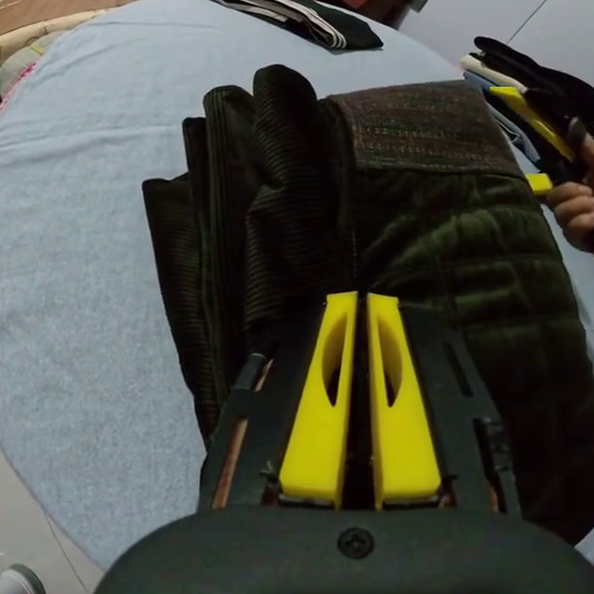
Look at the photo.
Give me the depth of the point at column 539, row 150. Tell me briefly. -> 23.9 inches or so.
Depth of the point at column 156, row 145 from the viewer? Answer in a sentence. -> The camera is 10.2 inches from the point at column 156, row 145.
Distance from camera: which is greater, the point at column 146, row 105 or the point at column 377, row 524? Answer in a sentence. -> That's the point at column 146, row 105.
Which is further into the scene, the point at column 361, row 36 or the point at column 117, row 207? Tell me briefly. -> The point at column 361, row 36, by depth.
Distance of the point at column 377, row 524 relative to the point at column 361, row 36? Tell me briefly. -> Roughly 33.2 inches.
What's the distance from my viewpoint to the point at column 241, row 77? Answer in a sentence. -> That's 14.0 inches.
